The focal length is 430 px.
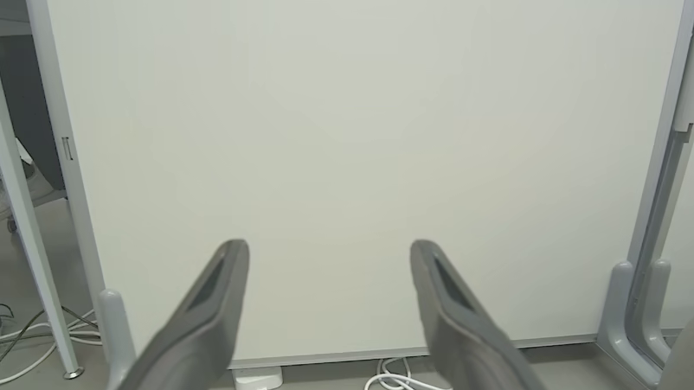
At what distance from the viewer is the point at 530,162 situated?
72.8cm

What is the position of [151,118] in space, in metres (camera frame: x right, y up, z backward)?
(-0.301, 0.119, -0.652)

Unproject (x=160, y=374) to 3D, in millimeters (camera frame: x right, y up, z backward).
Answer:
(-29, -28, -64)

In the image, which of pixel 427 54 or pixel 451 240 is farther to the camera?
pixel 451 240

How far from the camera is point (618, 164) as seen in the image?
74.4 centimetres

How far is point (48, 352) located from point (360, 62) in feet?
3.142

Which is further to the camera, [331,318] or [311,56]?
[331,318]

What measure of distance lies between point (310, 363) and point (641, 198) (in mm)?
726

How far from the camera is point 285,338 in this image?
790mm

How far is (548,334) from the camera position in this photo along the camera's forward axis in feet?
2.758

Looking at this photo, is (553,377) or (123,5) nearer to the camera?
(123,5)

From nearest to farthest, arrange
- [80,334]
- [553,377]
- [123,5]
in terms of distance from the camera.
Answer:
[123,5], [553,377], [80,334]

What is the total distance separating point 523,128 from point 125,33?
633 millimetres

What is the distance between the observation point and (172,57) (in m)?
0.630

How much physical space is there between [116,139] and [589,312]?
92.5 cm

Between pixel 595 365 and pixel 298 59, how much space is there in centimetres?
85.9

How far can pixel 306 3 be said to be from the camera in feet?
2.052

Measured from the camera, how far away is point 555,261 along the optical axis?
792 mm

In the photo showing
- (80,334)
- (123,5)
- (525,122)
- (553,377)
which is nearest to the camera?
(123,5)

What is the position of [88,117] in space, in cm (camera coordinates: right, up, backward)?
(-39.4, 11.9, -64.3)

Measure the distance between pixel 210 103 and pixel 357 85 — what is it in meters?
0.228

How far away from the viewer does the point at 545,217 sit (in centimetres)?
76.2

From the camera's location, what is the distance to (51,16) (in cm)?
60.0
